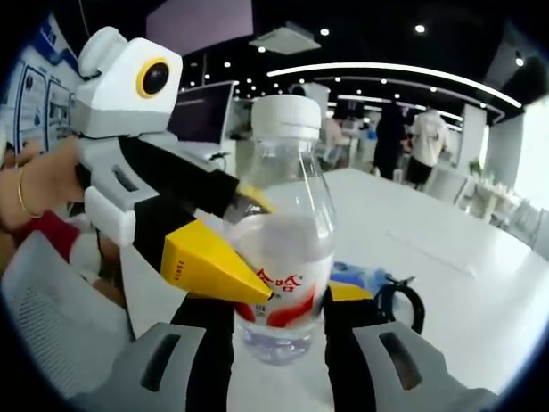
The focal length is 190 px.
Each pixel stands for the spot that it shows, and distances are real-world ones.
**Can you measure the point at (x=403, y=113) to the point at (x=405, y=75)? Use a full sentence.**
The distance from the point at (x=403, y=113) to the point at (x=405, y=75) is 2.42 m.

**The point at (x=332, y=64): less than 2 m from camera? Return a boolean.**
false

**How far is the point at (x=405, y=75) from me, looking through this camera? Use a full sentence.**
The camera sees the point at (x=405, y=75) at a depth of 2.95 m.

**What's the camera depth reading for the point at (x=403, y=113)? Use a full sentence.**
The image puts the point at (x=403, y=113) at a depth of 2.07 m.

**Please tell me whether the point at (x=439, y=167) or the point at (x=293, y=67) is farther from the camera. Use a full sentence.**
Between the point at (x=439, y=167) and the point at (x=293, y=67), the more distant from the lens is the point at (x=293, y=67).

